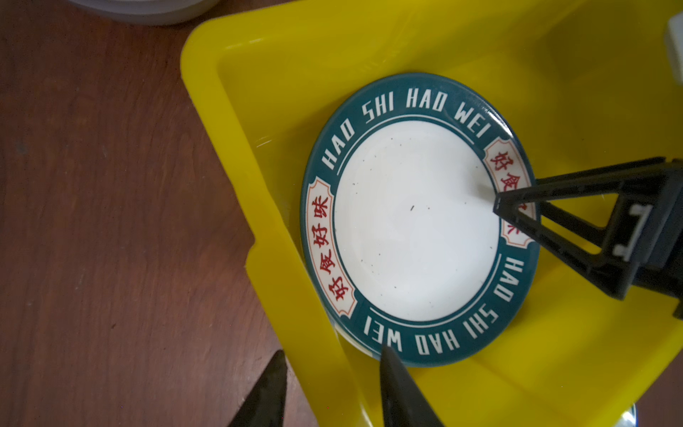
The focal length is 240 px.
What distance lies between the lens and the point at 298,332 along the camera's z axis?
0.091 meters

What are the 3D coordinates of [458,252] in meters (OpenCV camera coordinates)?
(0.100, 0.024, 0.194)

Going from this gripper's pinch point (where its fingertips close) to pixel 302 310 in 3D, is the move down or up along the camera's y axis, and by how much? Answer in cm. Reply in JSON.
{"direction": "up", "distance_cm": 1.9}

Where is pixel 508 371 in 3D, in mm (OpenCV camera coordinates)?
(120, 97, 165)

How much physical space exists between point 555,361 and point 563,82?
10.62 inches

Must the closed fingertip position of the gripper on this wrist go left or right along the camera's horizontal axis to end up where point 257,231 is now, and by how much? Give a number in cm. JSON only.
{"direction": "left", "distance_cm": 2.9}

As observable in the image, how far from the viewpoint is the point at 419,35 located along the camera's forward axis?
0.148 metres

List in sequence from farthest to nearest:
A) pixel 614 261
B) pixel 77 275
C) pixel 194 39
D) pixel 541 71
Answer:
pixel 541 71 → pixel 77 275 → pixel 614 261 → pixel 194 39

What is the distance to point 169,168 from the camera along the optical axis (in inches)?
6.68

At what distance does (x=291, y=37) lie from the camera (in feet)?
0.341

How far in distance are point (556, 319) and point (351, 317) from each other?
16.2 cm

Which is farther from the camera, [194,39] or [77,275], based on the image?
[77,275]

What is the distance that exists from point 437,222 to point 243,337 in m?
0.169

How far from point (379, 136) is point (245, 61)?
10.4 cm

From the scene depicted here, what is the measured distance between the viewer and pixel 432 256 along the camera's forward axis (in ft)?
0.622

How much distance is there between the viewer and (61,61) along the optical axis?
157 millimetres

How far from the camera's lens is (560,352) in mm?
161

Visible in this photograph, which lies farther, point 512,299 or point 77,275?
point 512,299

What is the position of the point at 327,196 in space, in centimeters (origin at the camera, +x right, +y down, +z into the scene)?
(-0.6, -1.6, 16.4)

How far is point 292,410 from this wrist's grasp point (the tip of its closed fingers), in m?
0.124

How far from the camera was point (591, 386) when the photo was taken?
137mm

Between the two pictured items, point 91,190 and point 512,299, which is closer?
point 91,190

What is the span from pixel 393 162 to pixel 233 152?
0.126m

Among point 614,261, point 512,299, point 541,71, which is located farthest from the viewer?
point 541,71

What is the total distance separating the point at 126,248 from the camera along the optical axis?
0.160m

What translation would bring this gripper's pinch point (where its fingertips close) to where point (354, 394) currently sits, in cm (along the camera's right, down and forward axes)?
(0.8, 1.3, 0.1)

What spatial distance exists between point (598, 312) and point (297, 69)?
10.09 inches
